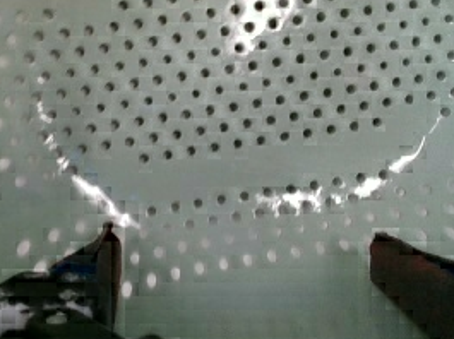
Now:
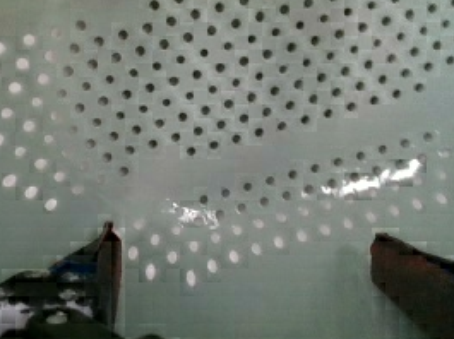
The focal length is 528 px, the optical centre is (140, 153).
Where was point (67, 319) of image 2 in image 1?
on the gripper
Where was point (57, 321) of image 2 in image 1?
on the gripper
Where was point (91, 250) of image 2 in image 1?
on the gripper
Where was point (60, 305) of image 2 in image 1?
on the gripper
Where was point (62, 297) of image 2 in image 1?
on the gripper
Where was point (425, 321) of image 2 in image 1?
on the gripper
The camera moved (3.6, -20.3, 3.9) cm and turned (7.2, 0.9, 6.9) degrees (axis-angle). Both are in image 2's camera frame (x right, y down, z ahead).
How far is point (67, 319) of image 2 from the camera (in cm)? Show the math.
Match in image 1: it moves with the camera, so can't triangulate
Depth ≈ 10.2 cm
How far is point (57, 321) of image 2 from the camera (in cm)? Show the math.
Match in image 1: it moves with the camera, so can't triangulate
Depth ≈ 10.1 cm
